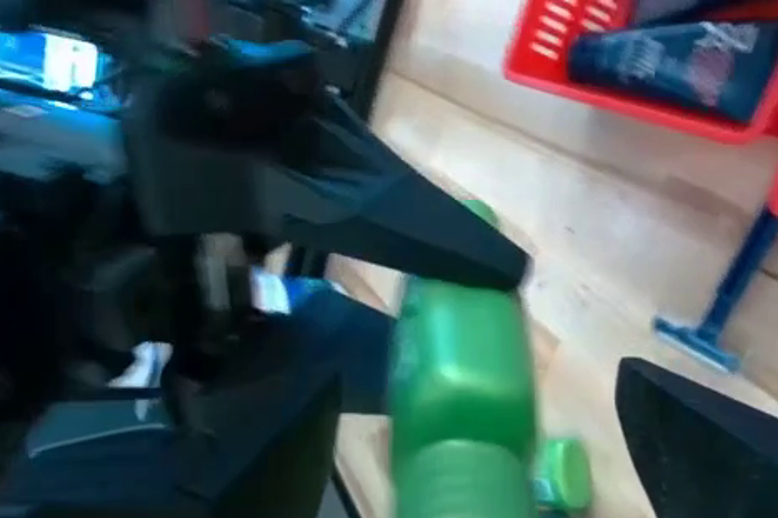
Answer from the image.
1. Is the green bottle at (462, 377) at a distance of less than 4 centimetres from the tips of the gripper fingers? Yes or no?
Yes
